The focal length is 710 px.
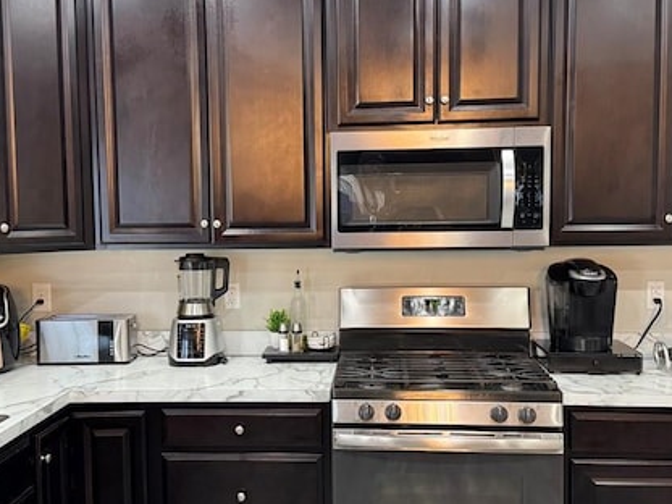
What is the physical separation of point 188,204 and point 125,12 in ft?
2.41

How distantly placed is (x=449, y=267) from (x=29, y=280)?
5.82 feet

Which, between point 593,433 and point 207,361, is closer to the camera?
point 593,433

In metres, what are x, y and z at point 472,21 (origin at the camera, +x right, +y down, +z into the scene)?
(0.47, -0.80, 2.47)

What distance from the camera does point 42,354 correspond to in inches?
107

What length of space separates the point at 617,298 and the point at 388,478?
126 cm

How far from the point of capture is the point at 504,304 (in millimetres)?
2767

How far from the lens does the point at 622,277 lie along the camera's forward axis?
113 inches

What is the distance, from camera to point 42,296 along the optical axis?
299cm

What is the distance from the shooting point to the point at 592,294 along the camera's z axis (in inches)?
101

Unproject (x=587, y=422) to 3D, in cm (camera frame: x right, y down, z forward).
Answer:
(80, 54, 227)

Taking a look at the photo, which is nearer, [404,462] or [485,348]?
[404,462]

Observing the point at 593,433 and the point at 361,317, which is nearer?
the point at 593,433

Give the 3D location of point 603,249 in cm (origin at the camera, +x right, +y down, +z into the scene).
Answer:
(107, -1, 286)

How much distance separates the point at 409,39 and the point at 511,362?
1213 millimetres

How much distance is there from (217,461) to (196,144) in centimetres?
113

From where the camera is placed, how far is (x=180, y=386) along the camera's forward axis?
240 cm

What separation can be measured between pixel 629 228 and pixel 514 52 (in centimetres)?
74

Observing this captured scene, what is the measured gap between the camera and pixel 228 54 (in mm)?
2564

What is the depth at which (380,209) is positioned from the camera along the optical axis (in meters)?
2.51

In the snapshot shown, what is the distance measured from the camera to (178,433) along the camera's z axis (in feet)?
7.76
